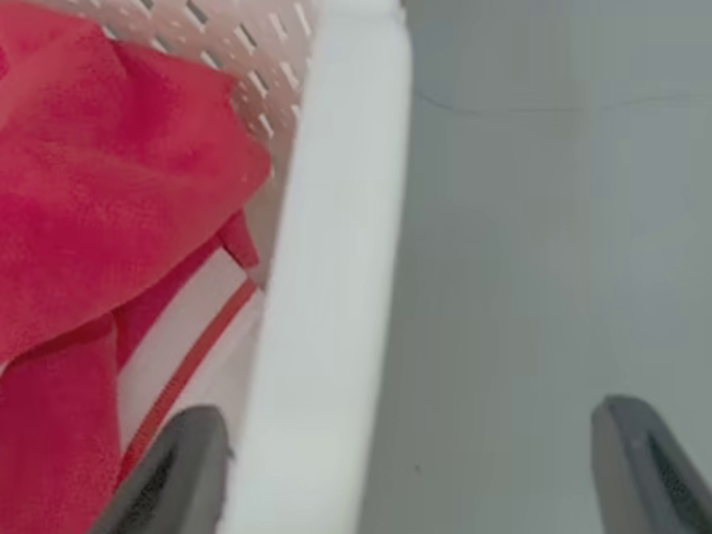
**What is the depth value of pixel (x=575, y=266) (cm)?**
24.5

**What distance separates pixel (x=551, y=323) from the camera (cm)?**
23.9

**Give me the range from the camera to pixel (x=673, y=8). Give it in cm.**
26.7

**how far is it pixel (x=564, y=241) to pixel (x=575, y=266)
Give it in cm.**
0.8

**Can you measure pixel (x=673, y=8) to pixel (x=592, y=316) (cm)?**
9.7

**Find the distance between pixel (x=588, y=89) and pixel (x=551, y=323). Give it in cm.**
7.1

